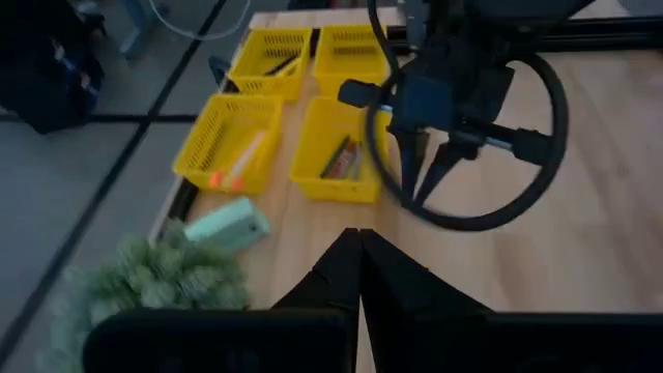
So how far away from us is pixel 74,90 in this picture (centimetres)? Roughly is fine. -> about 181 centimetres
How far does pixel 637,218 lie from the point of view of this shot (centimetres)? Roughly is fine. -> about 39 centimetres
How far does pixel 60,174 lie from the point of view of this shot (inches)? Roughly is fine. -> about 66 inches
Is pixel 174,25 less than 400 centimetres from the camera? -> yes
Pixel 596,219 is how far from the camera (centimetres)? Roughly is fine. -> about 39 centimetres
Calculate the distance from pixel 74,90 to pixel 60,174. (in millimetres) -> about 486 millimetres
